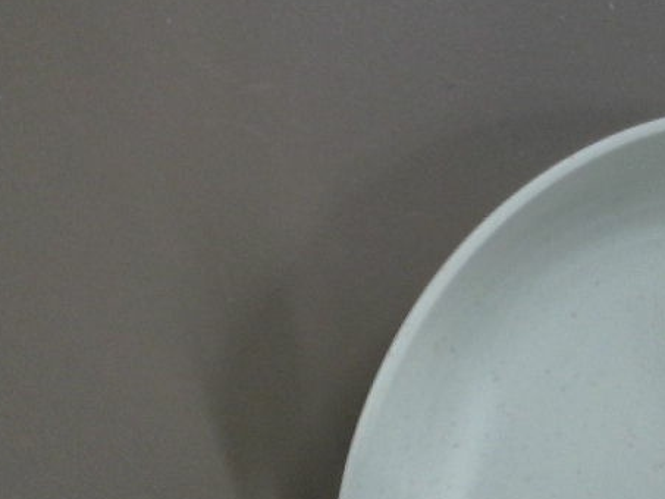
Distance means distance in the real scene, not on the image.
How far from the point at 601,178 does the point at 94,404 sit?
0.401 ft

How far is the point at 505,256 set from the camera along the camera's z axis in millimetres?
154

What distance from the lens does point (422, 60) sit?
163 mm

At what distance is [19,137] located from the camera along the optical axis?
0.147m

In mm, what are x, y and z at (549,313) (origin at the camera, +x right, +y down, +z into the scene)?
(51, 15, 160)

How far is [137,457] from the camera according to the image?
0.148m

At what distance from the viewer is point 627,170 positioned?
0.507 ft

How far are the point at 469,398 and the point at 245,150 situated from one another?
0.076 m

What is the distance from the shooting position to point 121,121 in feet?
0.494

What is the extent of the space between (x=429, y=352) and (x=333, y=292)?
2.5cm

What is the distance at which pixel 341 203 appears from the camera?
15.8 centimetres

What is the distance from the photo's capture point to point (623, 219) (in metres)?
0.160

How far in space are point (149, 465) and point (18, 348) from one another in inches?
1.47

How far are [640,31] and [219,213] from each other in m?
0.116

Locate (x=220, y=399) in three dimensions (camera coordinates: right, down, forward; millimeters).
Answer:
(-25, 33, 151)

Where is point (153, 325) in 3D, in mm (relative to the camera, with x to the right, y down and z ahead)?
(-39, 17, 150)

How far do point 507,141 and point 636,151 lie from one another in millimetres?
29

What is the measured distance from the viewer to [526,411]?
159 mm
